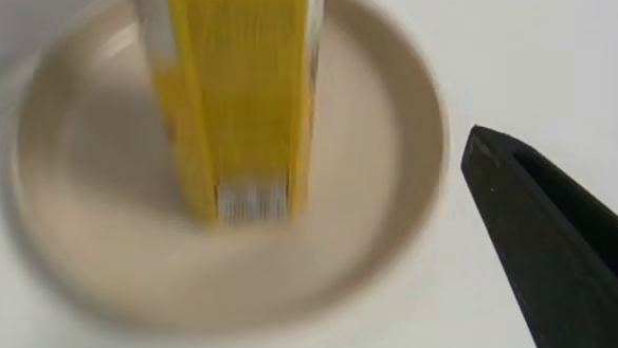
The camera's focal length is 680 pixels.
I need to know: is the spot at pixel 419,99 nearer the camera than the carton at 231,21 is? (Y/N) N
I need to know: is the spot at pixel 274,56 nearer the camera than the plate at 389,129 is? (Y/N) Y
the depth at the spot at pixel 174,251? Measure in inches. 13.2 in
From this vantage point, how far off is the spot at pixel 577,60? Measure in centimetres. 39.9 cm
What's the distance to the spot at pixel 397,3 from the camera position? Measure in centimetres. 40.5 cm
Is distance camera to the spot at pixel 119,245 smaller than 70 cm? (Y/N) Y
